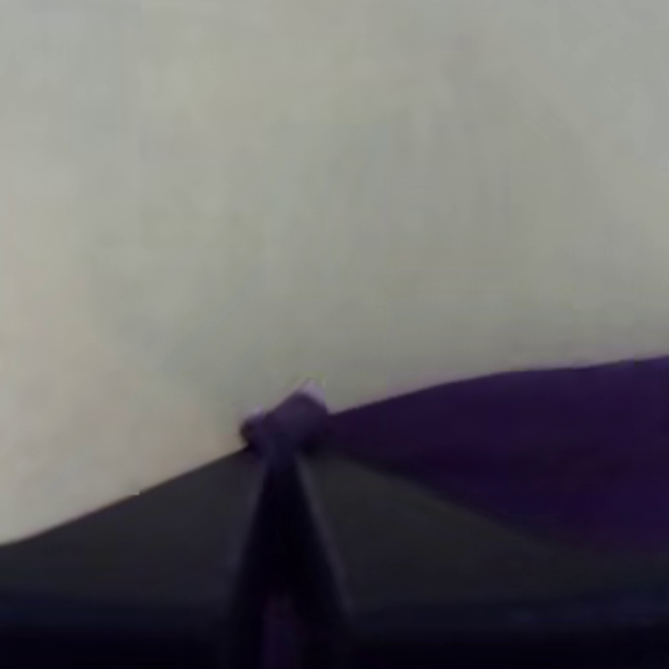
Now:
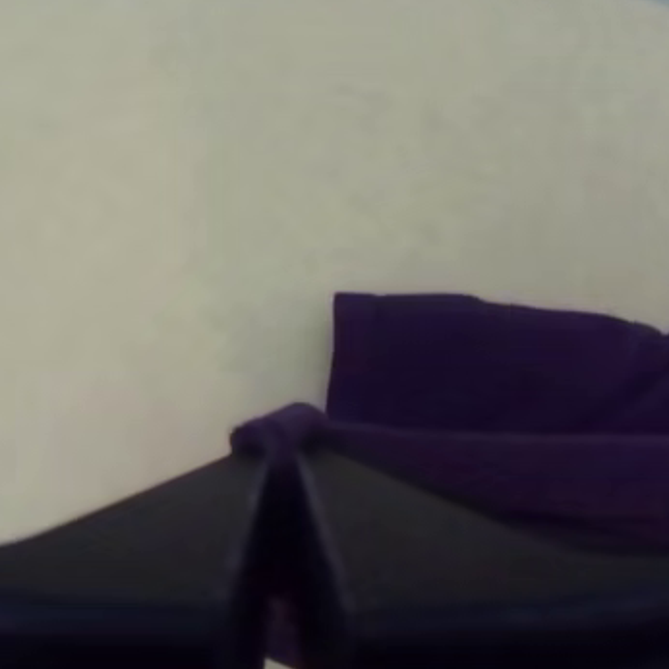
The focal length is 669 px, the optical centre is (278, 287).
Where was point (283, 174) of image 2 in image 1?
[47, 136]
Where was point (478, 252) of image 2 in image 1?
[305, 179]
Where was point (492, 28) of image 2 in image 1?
out of view
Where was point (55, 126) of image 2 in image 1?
out of view
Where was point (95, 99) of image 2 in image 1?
out of view
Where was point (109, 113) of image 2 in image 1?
out of view
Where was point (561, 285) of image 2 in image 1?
[417, 198]
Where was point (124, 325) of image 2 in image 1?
out of view
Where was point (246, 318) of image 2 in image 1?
[28, 323]
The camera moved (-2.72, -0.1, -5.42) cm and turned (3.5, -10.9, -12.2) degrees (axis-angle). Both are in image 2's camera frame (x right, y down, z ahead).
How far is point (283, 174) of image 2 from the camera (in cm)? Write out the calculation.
Match in image 1: (47, 136)
Lens distortion: too large to triangulate
Estimated depth ~ 27.7 cm
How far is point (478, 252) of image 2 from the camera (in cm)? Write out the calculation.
Match in image 1: (305, 179)
Lens distortion: too large to triangulate
Estimated depth ~ 27.4 cm
